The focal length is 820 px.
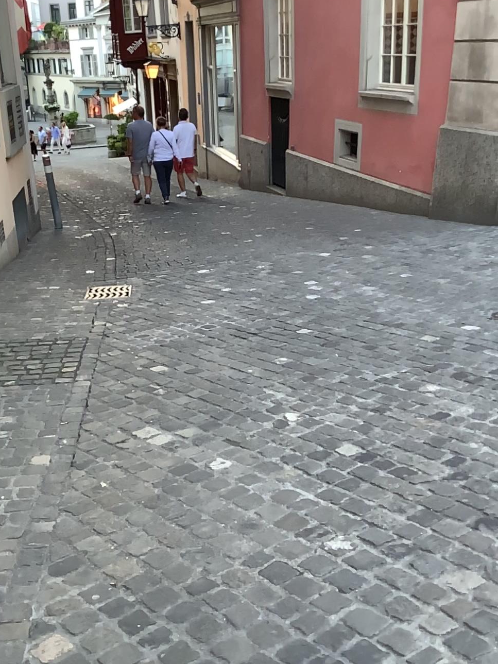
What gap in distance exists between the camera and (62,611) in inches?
90.9

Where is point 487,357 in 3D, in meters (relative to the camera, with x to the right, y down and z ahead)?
(1.23, 0.13, 4.32)

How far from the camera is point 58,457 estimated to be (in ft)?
11.1

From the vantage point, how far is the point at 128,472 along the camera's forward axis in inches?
127

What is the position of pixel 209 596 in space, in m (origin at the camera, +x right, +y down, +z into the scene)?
(-0.11, 0.75, 2.36)

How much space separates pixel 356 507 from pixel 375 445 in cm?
55

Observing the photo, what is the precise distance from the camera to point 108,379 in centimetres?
433

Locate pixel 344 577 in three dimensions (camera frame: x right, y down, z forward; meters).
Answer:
(0.28, 0.71, 2.42)

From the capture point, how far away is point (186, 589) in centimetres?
240

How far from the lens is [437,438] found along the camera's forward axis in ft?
11.2

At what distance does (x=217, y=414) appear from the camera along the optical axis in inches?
149

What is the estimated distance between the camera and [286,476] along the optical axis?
10.2ft

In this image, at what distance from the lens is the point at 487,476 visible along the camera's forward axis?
305cm
